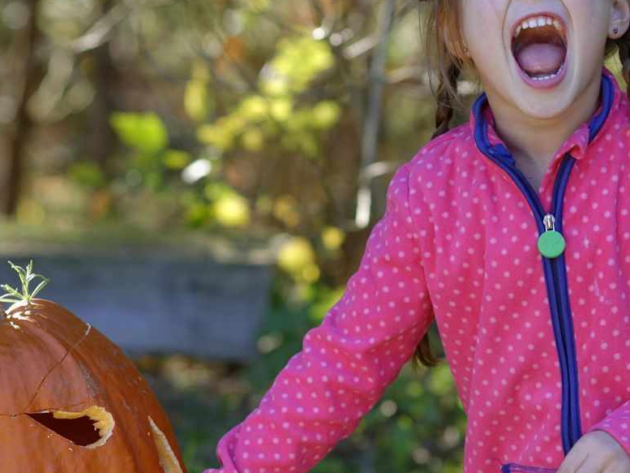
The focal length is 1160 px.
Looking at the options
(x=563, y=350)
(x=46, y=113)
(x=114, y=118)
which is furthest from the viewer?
(x=46, y=113)

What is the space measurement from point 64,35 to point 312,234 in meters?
6.05

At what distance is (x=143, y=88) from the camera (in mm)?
10706

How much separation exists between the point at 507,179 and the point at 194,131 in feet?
16.0

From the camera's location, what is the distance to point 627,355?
2048mm

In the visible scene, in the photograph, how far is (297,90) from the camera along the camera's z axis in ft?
13.9

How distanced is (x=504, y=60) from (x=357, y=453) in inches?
92.8

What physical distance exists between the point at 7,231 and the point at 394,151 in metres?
2.07

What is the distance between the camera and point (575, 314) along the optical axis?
2072mm

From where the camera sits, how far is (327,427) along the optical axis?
2.19 metres

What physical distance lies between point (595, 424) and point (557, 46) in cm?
69

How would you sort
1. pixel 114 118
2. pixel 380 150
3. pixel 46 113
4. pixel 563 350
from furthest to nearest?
pixel 46 113, pixel 380 150, pixel 114 118, pixel 563 350

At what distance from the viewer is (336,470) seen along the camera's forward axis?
3957 mm

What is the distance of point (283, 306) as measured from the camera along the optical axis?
184 inches

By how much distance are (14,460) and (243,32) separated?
389cm

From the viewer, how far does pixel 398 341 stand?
2261mm

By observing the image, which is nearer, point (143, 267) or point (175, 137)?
point (143, 267)

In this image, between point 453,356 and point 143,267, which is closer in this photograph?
point 453,356

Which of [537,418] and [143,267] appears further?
[143,267]

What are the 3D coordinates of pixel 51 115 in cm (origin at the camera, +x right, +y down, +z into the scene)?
(-239, -110, 1060)

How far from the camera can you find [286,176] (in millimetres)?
6398

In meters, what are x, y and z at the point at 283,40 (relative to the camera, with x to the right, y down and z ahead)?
(-0.13, -0.79, 4.68)

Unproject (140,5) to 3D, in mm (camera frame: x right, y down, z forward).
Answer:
(-694, -921, 4639)
